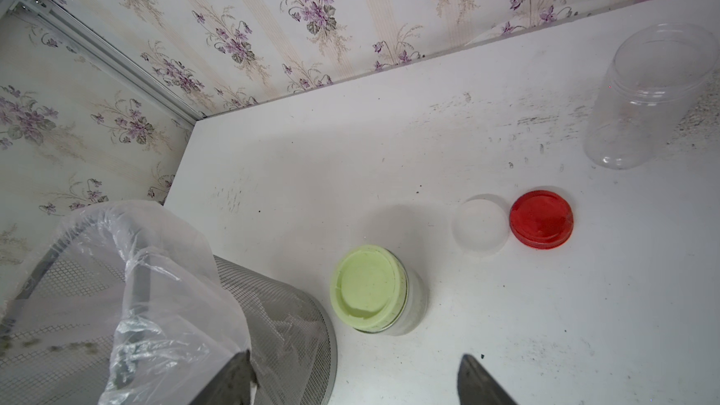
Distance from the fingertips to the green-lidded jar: 18.5 cm.
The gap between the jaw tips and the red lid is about 31.4 cm.
